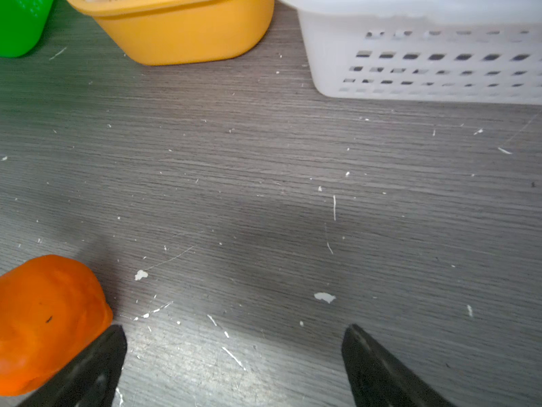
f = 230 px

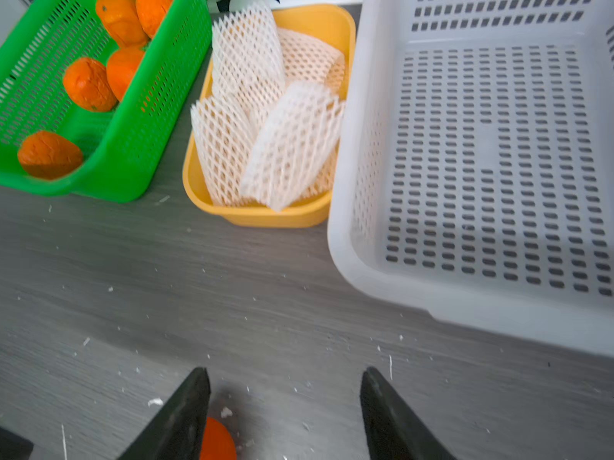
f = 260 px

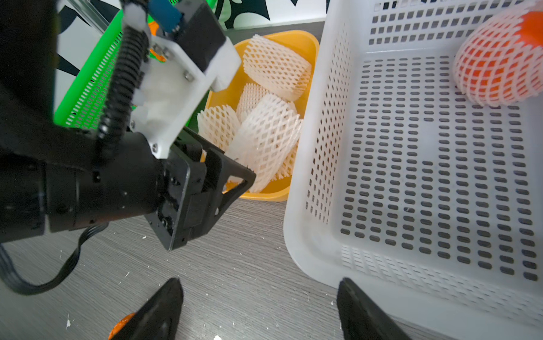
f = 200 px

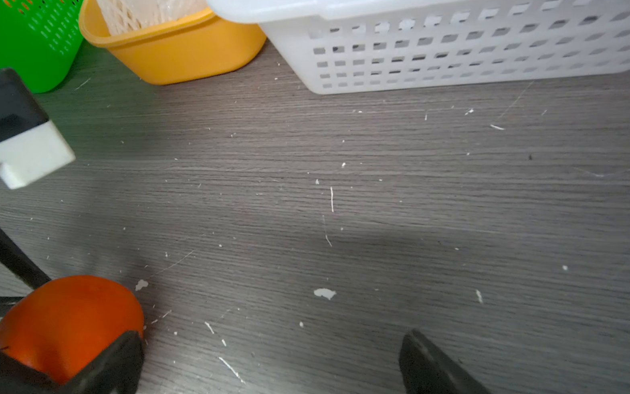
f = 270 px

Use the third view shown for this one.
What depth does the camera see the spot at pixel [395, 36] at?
Approximately 305 mm.
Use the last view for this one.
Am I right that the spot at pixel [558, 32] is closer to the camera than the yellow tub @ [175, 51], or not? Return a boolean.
true
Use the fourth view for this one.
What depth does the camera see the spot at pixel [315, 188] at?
Somewhere near 190 mm.
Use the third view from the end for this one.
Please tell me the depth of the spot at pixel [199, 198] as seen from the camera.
It's 242 mm away.
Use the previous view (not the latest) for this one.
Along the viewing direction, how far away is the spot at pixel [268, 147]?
Maybe 217 mm.
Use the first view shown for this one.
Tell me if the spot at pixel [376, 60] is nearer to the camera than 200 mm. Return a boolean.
true
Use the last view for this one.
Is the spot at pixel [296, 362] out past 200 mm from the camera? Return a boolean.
false
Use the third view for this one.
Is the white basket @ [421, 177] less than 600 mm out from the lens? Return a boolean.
true
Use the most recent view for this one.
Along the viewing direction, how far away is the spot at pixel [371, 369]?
Maybe 154 mm.
